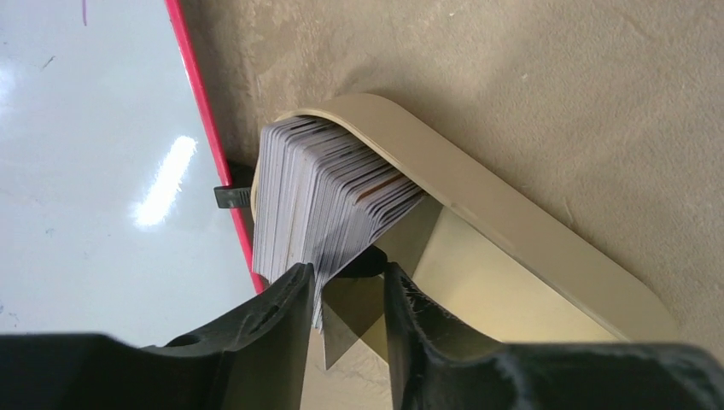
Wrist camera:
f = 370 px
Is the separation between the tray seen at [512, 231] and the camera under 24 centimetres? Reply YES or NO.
YES.
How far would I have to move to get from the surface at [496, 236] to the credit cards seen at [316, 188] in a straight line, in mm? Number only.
63
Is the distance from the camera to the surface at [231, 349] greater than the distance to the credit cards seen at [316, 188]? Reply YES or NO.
NO.
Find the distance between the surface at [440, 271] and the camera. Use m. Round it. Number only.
0.19
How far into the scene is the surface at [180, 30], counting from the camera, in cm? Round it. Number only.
18
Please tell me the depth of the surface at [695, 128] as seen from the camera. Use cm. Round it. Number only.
11
